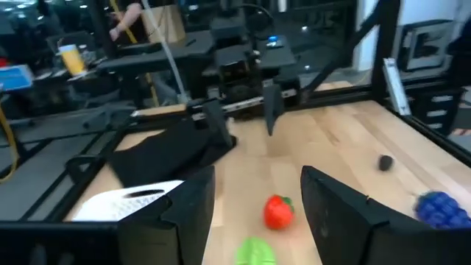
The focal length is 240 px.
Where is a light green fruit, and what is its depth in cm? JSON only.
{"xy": [255, 254], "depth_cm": 27.6}
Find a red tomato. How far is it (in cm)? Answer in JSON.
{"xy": [278, 210], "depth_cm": 33.2}
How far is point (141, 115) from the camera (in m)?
0.76
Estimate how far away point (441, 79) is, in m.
0.67
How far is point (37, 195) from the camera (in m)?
1.87
